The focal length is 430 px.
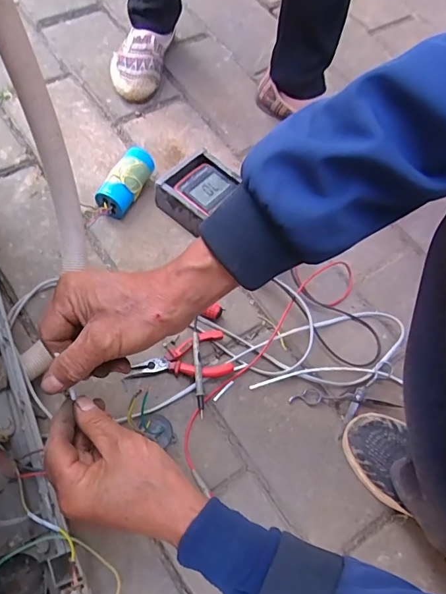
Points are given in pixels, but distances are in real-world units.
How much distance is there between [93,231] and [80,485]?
0.472m

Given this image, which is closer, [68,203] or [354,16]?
[68,203]

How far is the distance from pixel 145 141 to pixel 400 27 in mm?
703

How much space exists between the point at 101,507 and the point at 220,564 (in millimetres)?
88

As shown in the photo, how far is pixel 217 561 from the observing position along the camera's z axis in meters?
0.259

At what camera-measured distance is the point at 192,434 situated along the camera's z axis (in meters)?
0.533

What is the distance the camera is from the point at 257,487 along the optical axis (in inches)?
20.41

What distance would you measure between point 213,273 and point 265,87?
0.632 m

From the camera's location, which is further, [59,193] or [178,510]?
[59,193]

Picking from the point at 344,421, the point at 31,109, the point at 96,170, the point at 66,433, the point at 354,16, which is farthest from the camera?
the point at 354,16

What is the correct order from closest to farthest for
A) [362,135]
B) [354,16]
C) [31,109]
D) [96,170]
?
[362,135] → [31,109] → [96,170] → [354,16]

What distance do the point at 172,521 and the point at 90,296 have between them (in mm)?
169

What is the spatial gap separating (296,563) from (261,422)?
0.983 feet

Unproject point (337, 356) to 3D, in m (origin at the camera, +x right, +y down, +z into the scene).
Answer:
(0.161, 0.093, 0.623)

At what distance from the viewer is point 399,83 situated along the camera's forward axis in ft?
0.875

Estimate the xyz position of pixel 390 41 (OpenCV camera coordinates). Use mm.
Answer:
(358, -541, 1075)

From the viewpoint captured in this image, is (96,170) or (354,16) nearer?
(96,170)

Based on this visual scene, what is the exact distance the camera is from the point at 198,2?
40.36 inches

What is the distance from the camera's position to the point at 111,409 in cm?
52.3

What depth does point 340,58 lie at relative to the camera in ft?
3.228

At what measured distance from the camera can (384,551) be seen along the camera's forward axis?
0.512m

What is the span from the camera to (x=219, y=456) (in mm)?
525

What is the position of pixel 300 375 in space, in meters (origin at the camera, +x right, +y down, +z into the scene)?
(0.105, 0.116, 0.597)
